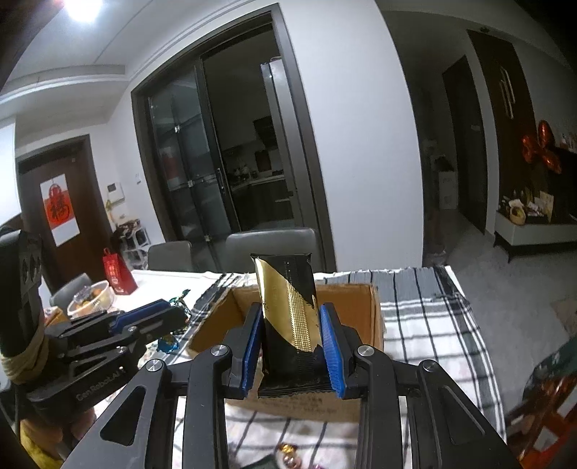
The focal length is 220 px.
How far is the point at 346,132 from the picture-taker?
1093 mm

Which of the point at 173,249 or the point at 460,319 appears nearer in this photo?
the point at 460,319

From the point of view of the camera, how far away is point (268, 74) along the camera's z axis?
125.6 centimetres

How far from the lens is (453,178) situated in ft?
8.084

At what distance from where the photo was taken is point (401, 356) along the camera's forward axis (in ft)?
1.039

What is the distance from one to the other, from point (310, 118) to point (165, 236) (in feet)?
5.439

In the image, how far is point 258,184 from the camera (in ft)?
11.462

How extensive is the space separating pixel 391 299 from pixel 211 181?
5.192 feet

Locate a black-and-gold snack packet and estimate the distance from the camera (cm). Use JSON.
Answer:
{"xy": [288, 310], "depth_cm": 11.3}

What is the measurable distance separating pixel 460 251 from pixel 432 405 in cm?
233.7

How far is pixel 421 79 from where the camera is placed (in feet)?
7.048

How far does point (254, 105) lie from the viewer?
3044mm

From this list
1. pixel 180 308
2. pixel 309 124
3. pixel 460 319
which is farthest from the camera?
pixel 309 124

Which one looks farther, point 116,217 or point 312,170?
point 116,217

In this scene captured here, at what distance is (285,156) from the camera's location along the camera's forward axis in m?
1.515

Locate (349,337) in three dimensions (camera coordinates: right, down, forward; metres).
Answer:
(0.025, 0.038, 0.089)

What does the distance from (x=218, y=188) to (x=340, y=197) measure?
941mm

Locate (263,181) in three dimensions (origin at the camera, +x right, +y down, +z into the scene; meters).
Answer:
(-0.457, -1.082, 3.450)
